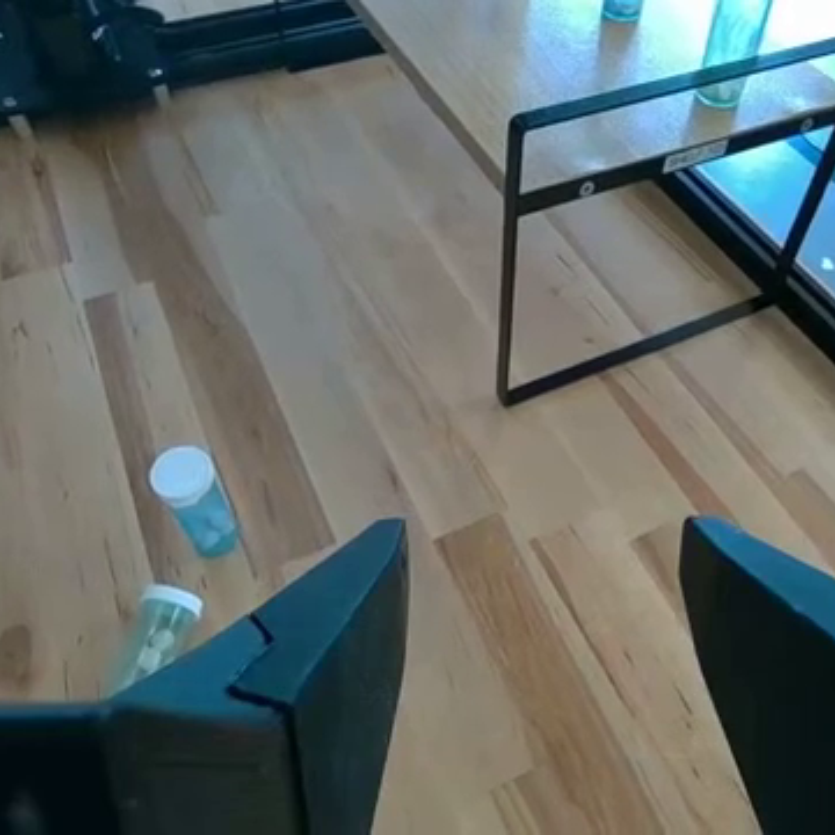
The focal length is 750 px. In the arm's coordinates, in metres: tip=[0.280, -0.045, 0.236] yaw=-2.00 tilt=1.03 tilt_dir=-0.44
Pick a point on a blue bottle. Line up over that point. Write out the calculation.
Blue bottle: pixel (184, 474)
Going straight down, the gripper lands: below the picture
Gap right in the picture ≈ -0.141 m
Gap up in the picture ≈ 0.132 m
Picture right, in the arm's axes = (cos(yaw), sin(yaw)) = (cos(-2.00), sin(-2.00)) = (-0.416, -0.909)
Picture up, in the arm's axes = (-sin(yaw), cos(yaw)) = (0.909, -0.416)
Move = gap right * picture right + gap up * picture up = -0.141 * (-0.416, -0.909) + 0.132 * (0.909, -0.416) = (0.179, 0.073) m
Target = tip + move = (0.280, -0.045) + (0.179, 0.073) = (0.459, 0.028) m
Length of the move = sqrt(0.179^2 + 0.073^2) = 0.193 m
Lined up before moving (within 0.02 m)? 0.193 >= 0.02, so no
